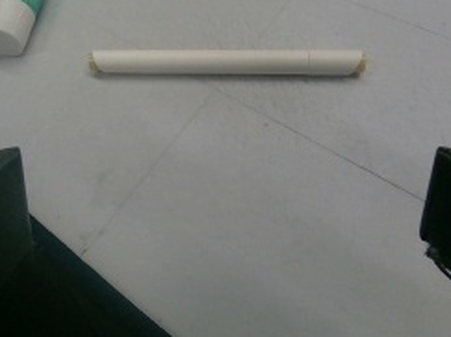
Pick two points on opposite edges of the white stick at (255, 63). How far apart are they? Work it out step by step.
Actual size ≈ 14.5 cm
Edges: (90, 63), (364, 63)
Size in pixels = 364 − 90 = 274 px
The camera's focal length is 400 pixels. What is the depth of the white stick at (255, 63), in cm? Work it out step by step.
Depth = focal length × actual size ÷ size in pixels = 400 × 14.5 ÷ 274 = 21.2 cm
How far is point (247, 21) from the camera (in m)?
0.236
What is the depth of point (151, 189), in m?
0.196
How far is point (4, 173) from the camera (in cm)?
8.1
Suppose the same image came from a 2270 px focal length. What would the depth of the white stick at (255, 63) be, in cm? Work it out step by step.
Depth = focal length × actual size ÷ size in pixels = 2270 × 14.5 ÷ 274 = 120.1 cm
